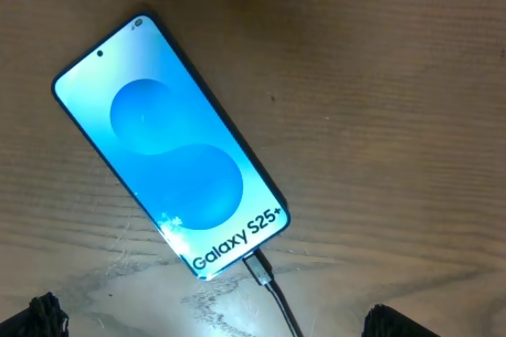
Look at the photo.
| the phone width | 8 cm |
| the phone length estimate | 16 cm |
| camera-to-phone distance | 21 cm |
